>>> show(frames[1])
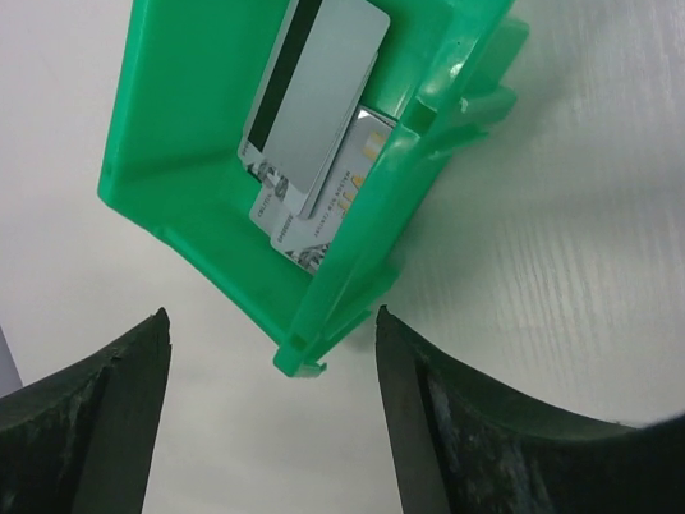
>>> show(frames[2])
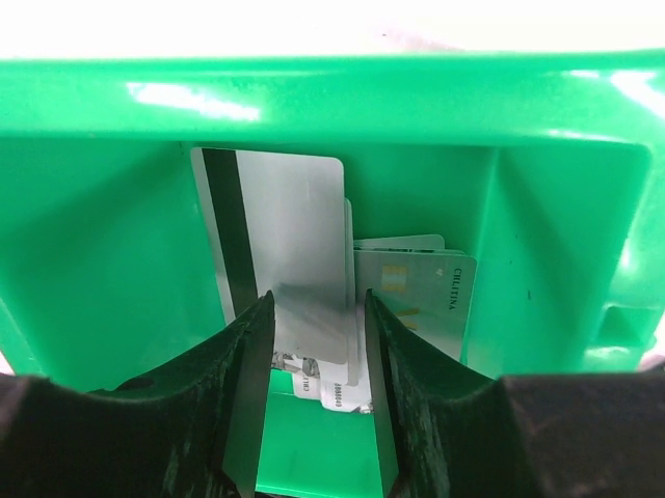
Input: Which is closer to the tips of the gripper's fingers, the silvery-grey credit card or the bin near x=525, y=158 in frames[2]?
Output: The silvery-grey credit card
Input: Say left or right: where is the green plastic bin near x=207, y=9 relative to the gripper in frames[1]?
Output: Left
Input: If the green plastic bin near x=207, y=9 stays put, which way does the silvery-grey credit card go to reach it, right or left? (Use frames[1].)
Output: Left
